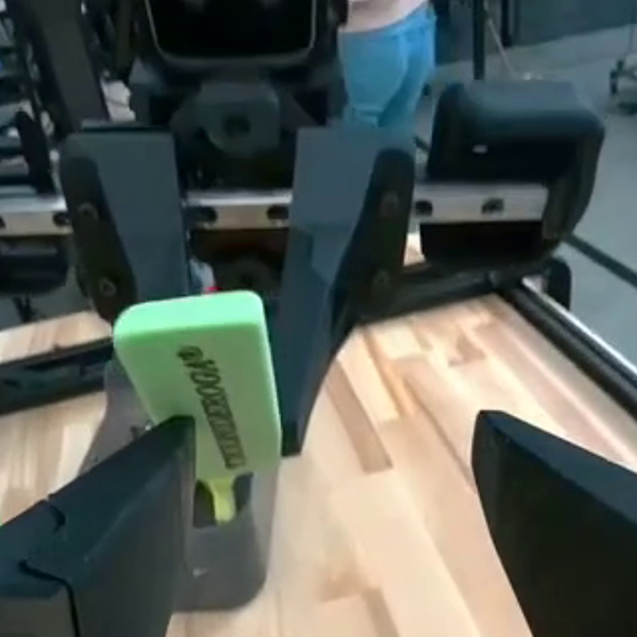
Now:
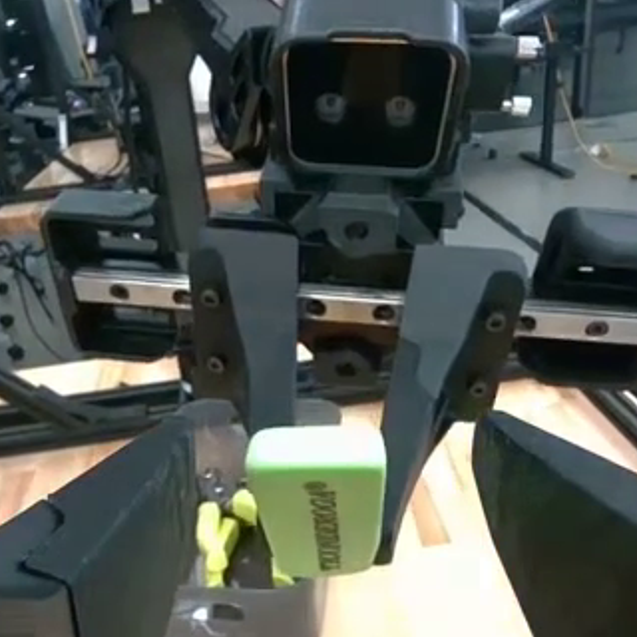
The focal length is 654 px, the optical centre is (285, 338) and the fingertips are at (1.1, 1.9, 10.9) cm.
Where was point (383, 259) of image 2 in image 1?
[269, 155]
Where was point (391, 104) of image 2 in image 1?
out of view
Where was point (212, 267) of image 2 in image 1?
[85, 178]
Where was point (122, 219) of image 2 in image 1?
out of view
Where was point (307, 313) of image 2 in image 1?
[198, 222]
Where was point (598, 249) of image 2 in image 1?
[481, 118]
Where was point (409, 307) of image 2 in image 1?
[297, 197]
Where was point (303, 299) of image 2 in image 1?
[192, 207]
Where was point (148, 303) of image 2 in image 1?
[28, 231]
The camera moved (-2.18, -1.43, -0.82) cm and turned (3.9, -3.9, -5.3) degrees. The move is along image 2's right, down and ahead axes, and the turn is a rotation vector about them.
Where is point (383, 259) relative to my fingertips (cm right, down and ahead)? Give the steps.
Same point in image 1: (269, 155)
Lens distortion: small
With the camera's turn undone = (269, 155) rotated by (-3.9, 3.9, 5.3) degrees = (328, 203)
Parallax in y = 203 − 259 = -56 px
Pixels from centre = 203 − 338 = -135 px
Depth = (focal length × move down − pixels from centre × move ahead) ÷ parallax = (654 × (-1.43) − (-135) × (-0.82)) ÷ (-56) = (-935.22 − 110.7) ÷ (-56) = -1045.92 ÷ (-56) = 18.7 cm
Right of the camera = (x − centre x) × depth ÷ focal length = (383 − 285) × 18.7 ÷ 654 = 2.8 cm
Down from the camera = (y − centre y) × depth ÷ focal length = (259 − 338) × 18.7 ÷ 654 = -2.3 cm
Offset = (right, down, depth) − fingertips = (2.8, -2.3, 18.7) − (1.1, 1.9, 10.9) = (1.7, -4.2, 7.8) cm
Between the fingers? no
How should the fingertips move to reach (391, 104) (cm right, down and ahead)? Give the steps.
Same point in image 1: out of view, so can't triangulate
Estimated depth ≈ 16.9 cm
Right of the camera = (x − centre x) × depth ÷ focal length = (391 − 285) × 16.9 ÷ 654 = 2.7 cm
Down from the camera = (y − centre y) × depth ÷ focal length = (104 − 338) × 16.9 ÷ 654 = -6.0 cm
Offset = (right, down, depth) − fingertips = (2.7, -6.0, 16.9) − (1.1, 1.9, 10.9) = (1.6, -7.9, 6.0) cm
Between the fingers? no
